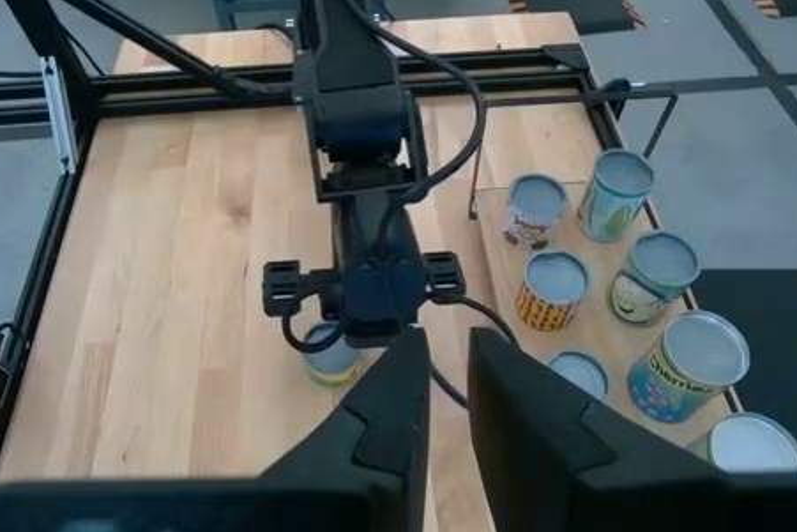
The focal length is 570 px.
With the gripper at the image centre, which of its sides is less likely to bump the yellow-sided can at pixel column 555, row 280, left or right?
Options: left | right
left
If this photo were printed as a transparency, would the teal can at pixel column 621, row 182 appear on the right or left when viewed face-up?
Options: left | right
right
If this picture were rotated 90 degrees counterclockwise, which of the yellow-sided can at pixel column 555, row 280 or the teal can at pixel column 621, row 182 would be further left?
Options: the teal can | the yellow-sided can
the teal can
